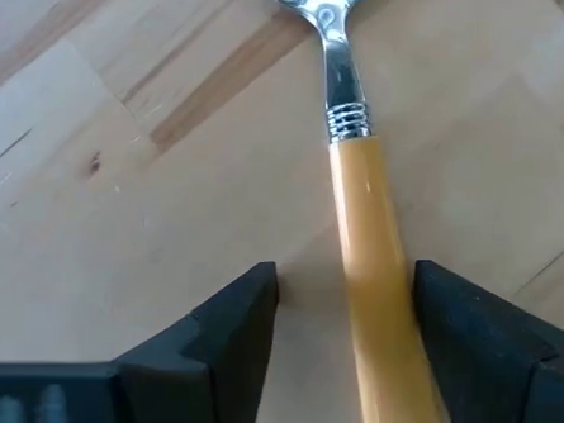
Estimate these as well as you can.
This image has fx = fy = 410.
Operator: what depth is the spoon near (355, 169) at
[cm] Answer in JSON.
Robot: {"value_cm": 9.7}
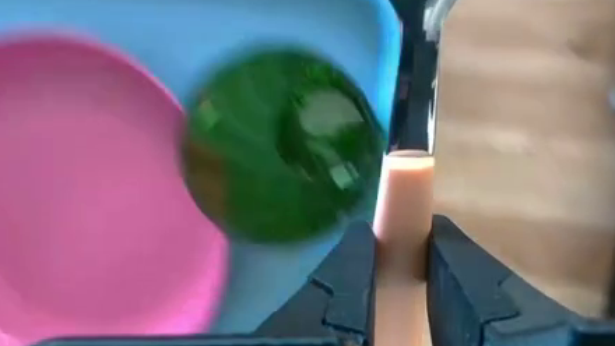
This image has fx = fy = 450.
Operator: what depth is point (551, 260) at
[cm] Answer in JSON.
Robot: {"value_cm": 29.3}
